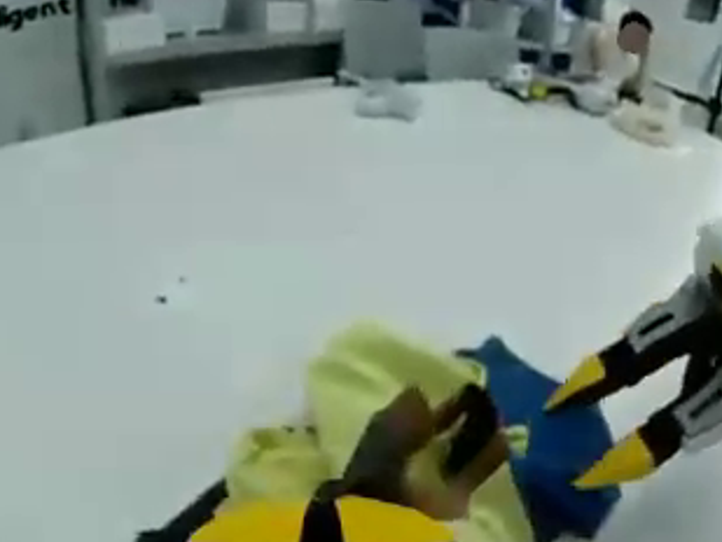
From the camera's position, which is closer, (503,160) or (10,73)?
(503,160)

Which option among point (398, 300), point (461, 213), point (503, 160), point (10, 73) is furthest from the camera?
point (10, 73)

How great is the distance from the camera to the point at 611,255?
61.6cm

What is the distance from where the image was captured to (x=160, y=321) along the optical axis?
42.4 centimetres

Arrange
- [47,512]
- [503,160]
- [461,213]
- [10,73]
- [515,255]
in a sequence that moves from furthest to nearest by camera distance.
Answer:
[10,73]
[503,160]
[461,213]
[515,255]
[47,512]

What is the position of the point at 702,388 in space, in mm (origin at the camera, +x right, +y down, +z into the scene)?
(196, 65, 228)

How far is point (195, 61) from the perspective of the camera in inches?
90.73

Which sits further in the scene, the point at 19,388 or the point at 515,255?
the point at 515,255

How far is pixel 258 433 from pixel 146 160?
58.5 centimetres

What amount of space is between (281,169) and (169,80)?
1.954 m

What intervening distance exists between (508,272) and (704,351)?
30.4 centimetres

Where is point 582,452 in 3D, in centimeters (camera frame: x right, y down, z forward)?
(17.1, 13.6, 33.3)

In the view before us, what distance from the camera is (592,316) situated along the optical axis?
1.646ft

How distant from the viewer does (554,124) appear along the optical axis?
1121 millimetres

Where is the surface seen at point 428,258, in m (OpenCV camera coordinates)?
(0.077, -0.015, 0.559)

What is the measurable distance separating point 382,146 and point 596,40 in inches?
114.47

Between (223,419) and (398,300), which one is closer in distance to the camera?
(223,419)

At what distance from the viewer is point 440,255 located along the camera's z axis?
1.855ft

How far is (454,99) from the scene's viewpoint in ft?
3.866

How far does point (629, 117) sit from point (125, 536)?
149.7cm

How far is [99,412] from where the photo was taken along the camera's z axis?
1.086 feet

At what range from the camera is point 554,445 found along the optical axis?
340 mm

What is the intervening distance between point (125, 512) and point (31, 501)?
71mm
